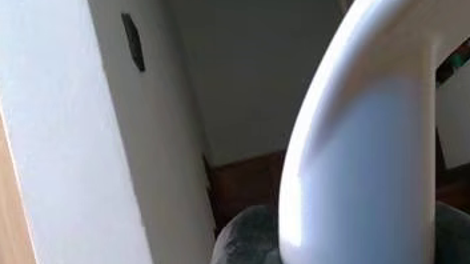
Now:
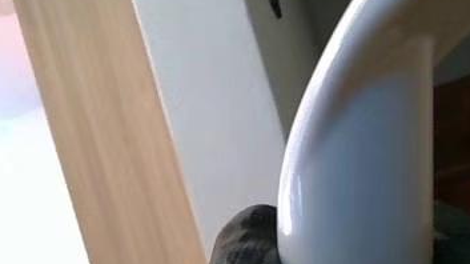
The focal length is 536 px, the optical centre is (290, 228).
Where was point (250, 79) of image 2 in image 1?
[111, 131]
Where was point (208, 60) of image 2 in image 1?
[68, 110]
